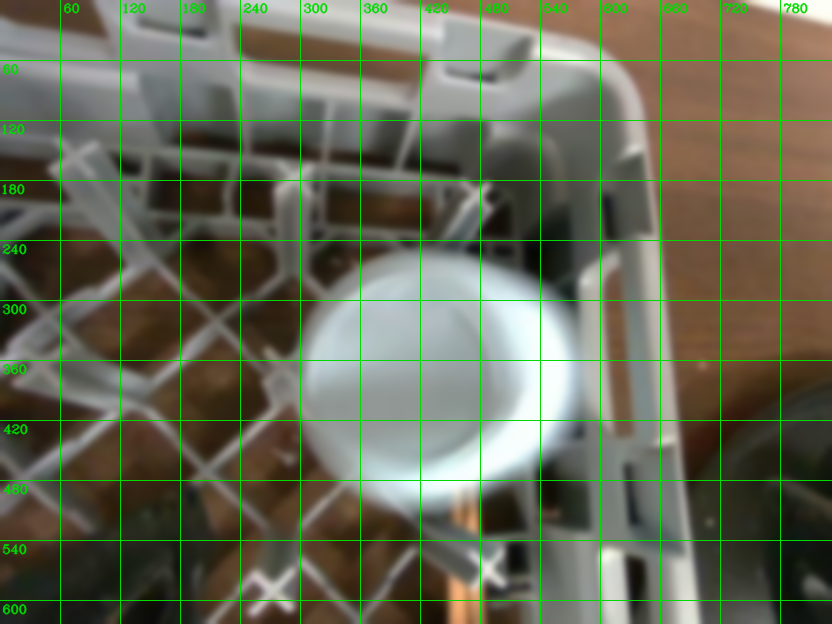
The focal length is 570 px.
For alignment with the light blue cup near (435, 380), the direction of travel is left.
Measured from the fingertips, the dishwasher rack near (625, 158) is 137 millimeters away.
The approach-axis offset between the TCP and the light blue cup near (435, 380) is 57 millimeters.
